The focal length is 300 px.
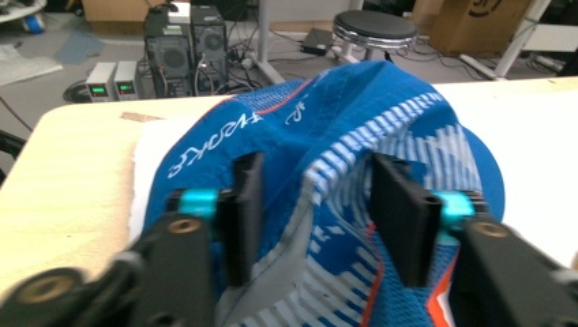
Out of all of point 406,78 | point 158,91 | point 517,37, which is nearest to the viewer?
point 406,78

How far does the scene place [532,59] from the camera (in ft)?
7.64

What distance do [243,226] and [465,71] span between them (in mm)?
2467

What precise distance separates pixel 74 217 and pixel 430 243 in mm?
203

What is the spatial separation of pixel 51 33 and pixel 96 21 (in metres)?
0.34

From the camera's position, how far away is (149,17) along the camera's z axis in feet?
4.11

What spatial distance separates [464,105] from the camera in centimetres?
32.7

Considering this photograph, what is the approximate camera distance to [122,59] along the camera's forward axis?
1723 millimetres

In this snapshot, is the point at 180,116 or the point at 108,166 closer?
the point at 108,166

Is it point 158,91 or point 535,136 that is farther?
point 158,91

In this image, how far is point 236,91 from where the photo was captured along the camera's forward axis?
1.49 metres

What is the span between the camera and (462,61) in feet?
7.25

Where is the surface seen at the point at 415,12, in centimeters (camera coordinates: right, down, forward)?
(106.3, -125.0, 244.8)

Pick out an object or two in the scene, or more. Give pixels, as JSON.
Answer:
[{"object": "cap", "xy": [341, 116]}]

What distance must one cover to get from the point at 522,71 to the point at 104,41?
2.94 m

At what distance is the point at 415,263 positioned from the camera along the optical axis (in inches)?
2.95

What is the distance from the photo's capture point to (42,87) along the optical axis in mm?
1418

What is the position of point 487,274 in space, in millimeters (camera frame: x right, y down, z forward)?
(38, 21, 55)
